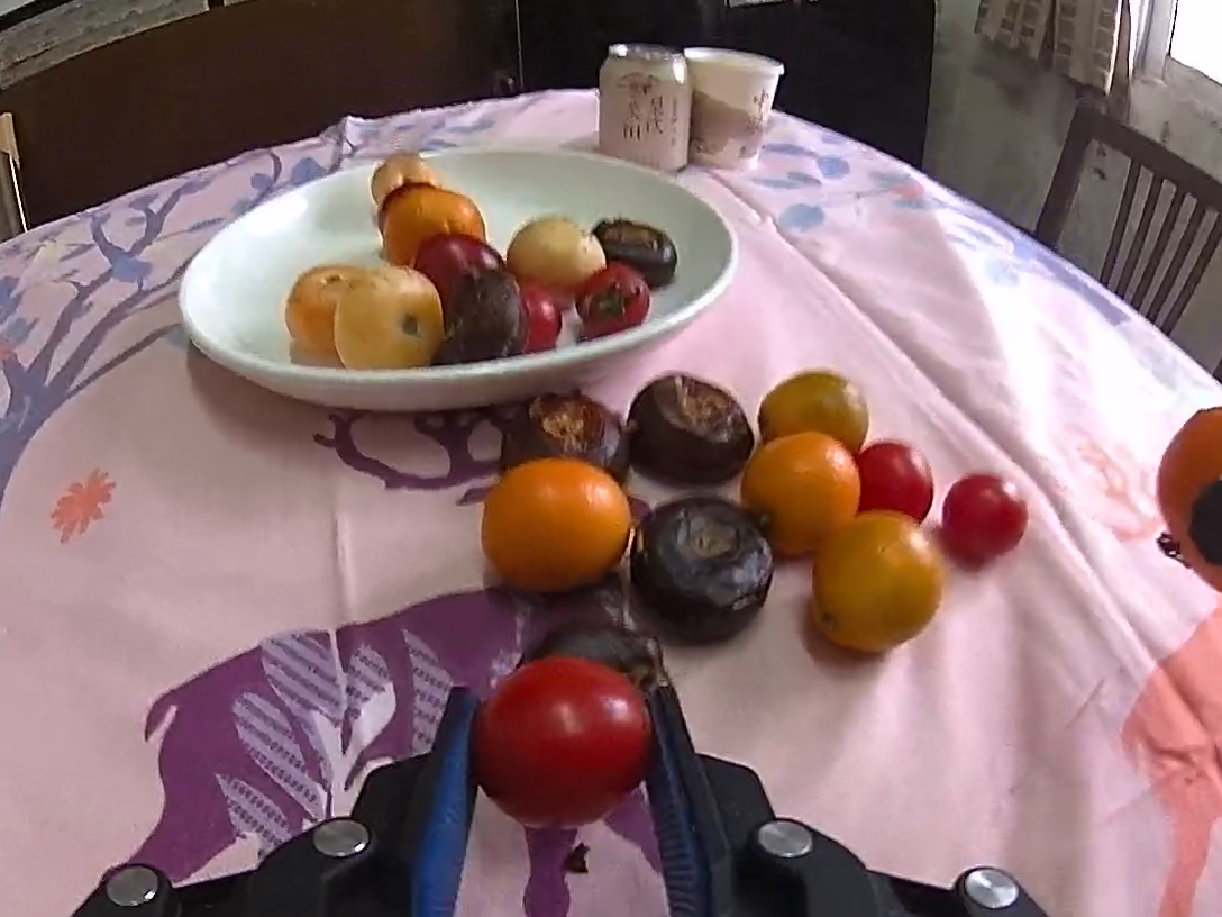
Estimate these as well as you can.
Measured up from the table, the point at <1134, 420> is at 0 inches.
